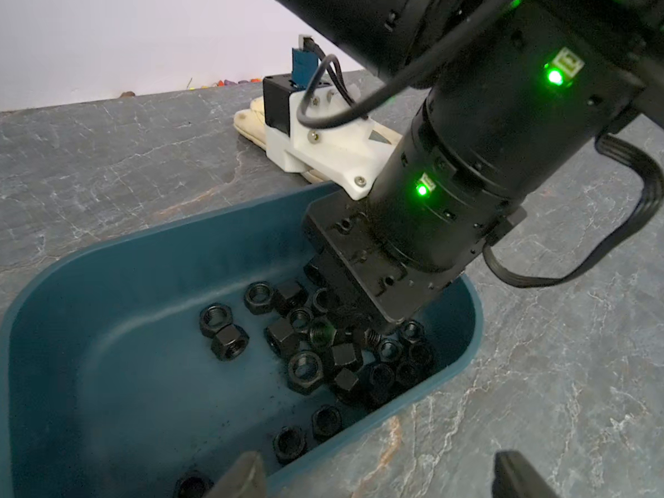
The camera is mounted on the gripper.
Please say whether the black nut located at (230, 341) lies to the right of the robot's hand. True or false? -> false
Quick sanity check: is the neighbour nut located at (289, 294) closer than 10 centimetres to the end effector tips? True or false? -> false
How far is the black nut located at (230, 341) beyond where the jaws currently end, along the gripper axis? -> 5.2 inches forward.
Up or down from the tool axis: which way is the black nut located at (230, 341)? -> Down.
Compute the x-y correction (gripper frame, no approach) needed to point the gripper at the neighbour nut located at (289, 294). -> 2.4 inches left, then 2.2 inches down.
